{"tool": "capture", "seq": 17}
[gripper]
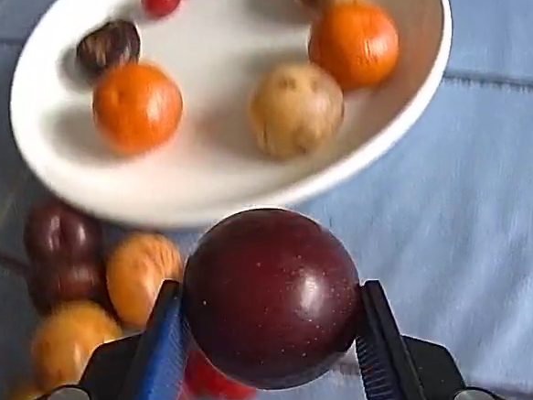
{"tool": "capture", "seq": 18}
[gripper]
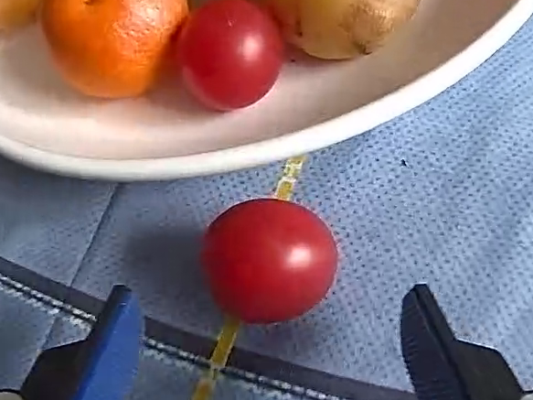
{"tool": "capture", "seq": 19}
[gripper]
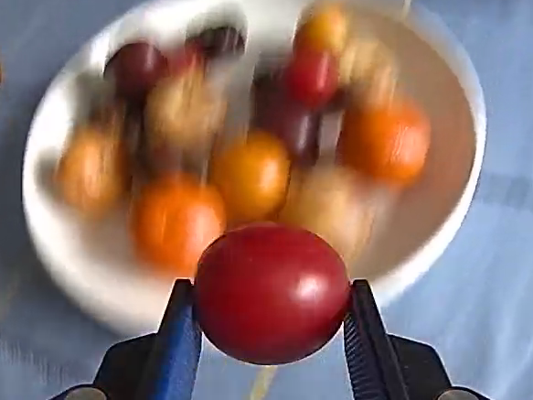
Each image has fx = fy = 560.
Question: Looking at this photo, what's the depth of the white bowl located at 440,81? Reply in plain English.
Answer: Looks like 315mm.

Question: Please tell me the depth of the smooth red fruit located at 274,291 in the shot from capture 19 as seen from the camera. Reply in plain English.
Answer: It's roughly 108mm from the lens.

